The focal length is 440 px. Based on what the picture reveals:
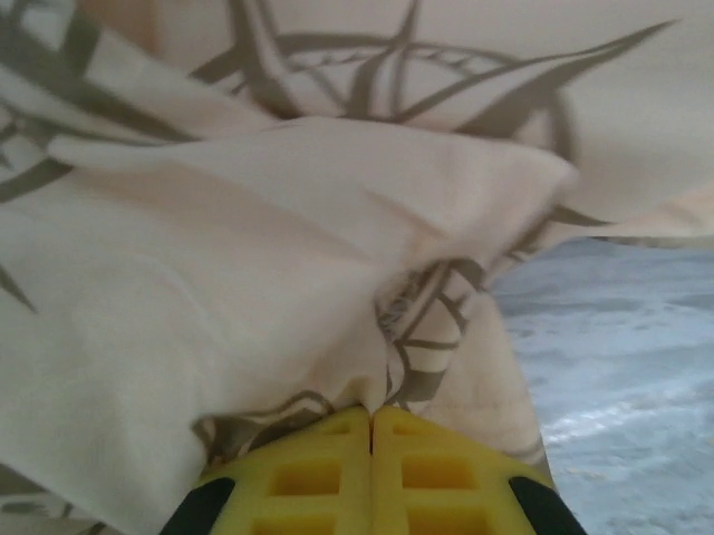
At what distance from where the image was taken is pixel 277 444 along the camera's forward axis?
2.89 inches

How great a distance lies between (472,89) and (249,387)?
2.76 inches

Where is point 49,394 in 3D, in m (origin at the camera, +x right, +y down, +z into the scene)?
(-0.053, 0.021, 0.073)

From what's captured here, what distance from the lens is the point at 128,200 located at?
3.11 inches

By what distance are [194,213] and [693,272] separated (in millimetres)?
114

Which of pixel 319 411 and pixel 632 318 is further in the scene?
pixel 632 318

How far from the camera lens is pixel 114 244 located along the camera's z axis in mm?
77

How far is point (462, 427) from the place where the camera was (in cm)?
9.4

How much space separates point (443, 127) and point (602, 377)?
0.072m

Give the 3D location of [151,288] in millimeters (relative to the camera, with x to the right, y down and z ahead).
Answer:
(-37, 3, 76)

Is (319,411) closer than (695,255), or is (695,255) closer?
(319,411)

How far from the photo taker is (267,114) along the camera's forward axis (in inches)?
3.34

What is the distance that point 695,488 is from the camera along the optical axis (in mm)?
107

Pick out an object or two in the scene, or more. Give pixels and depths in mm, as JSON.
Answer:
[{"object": "shirt", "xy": [279, 258], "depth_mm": 78}]

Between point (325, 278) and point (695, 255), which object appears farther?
point (695, 255)

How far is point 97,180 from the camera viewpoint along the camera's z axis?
79mm

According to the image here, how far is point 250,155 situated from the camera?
78 millimetres
